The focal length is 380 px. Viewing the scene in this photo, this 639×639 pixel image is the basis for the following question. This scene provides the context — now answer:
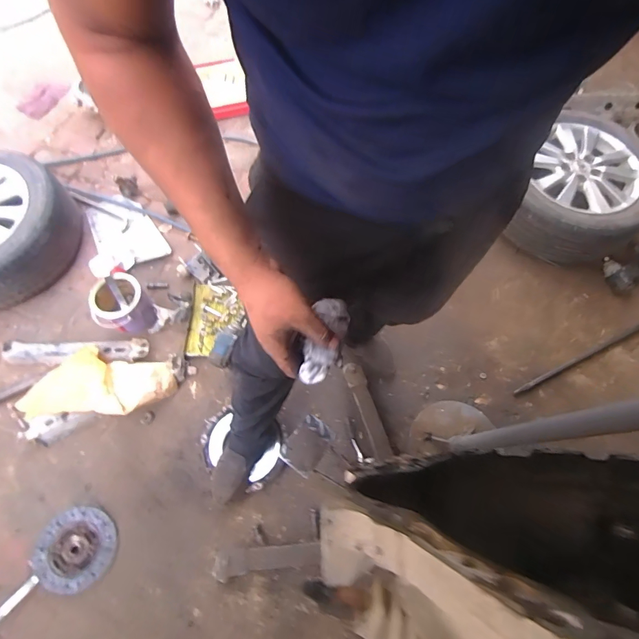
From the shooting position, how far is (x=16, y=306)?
124.7 cm

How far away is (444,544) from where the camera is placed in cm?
20.6

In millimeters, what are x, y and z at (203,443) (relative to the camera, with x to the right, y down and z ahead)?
(-339, 362, 1124)

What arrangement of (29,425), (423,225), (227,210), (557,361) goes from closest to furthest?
(227,210), (423,225), (29,425), (557,361)

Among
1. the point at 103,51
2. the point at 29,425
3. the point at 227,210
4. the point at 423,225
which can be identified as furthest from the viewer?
the point at 29,425

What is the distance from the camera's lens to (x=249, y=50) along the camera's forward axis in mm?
353

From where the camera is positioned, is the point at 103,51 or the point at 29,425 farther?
the point at 29,425

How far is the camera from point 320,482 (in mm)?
1137

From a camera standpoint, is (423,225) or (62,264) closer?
(423,225)

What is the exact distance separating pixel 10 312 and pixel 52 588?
817 millimetres

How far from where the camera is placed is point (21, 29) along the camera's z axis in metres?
1.96

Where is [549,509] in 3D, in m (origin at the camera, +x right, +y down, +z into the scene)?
(0.226, 0.187, 0.379)

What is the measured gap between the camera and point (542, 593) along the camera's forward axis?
0.510ft

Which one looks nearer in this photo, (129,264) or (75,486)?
(75,486)

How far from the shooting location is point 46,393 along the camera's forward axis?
113.2 centimetres

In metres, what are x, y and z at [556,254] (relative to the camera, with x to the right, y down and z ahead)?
(0.861, -0.236, 1.398)

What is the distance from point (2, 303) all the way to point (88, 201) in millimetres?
485

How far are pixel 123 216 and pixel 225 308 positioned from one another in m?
0.57

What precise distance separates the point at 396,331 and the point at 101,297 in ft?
3.13

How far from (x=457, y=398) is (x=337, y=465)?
43.8 cm

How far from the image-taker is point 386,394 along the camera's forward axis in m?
1.22

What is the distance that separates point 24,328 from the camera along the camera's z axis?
124.0cm

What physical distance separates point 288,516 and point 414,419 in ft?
1.54
